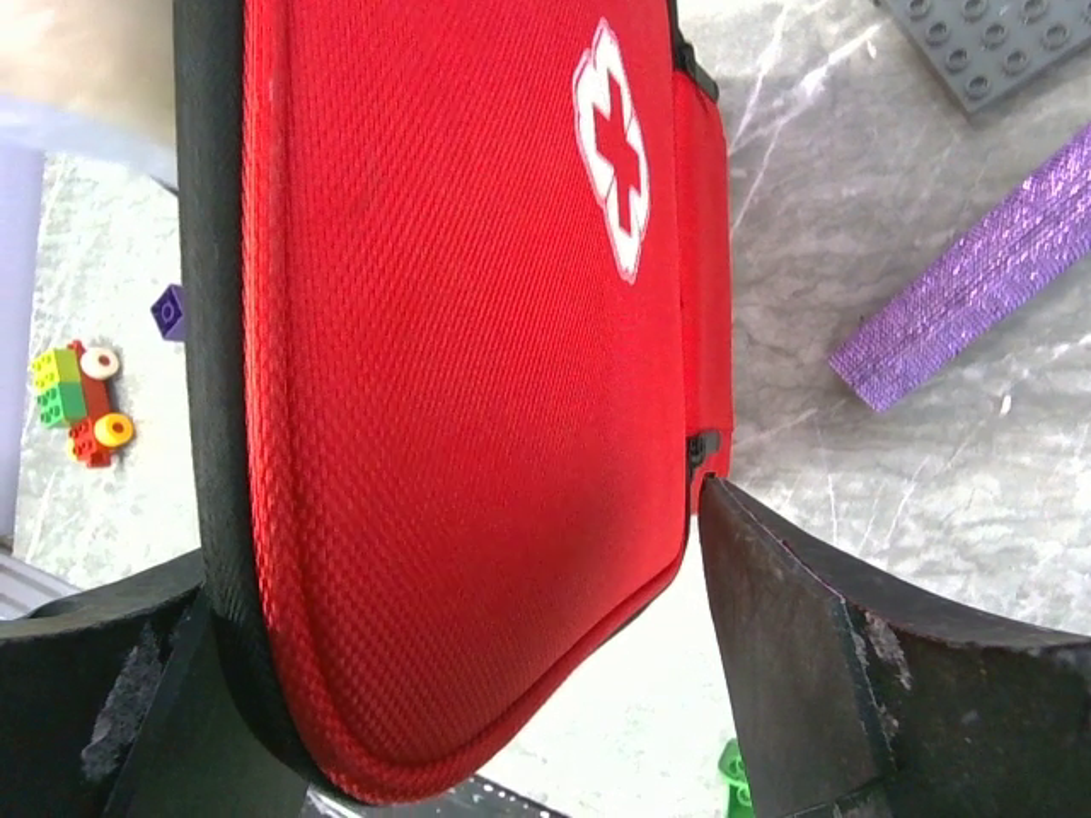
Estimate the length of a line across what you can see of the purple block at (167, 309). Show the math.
Real size ≈ 3.9 cm
Edge pixels: (166, 290), (170, 340)
Size in the image = √((170 - 166)² + (340 - 290)²) = 50 px
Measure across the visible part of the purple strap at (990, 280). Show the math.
Real size ≈ 3.6 cm
Edge pixels: (957, 243), (1015, 307)
Size in the image = √((1015 - 957)² + (307 - 243)²) = 86 px
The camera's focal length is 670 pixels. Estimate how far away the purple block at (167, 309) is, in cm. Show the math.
Depth = focal length × real size / size in the image = 670 × 3.9 / 50 = 52.3 cm
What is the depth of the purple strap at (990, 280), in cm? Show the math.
Depth = focal length × real size / size in the image = 670 × 3.6 / 86 = 28.0 cm
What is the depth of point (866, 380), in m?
0.302
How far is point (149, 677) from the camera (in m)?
0.069
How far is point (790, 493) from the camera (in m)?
0.349
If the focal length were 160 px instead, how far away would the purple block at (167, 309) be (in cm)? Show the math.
Depth = focal length × real size / size in the image = 160 × 3.9 / 50 = 12.5 cm
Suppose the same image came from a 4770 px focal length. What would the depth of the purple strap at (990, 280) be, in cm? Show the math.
Depth = focal length × real size / size in the image = 4770 × 3.6 / 86 = 199.7 cm
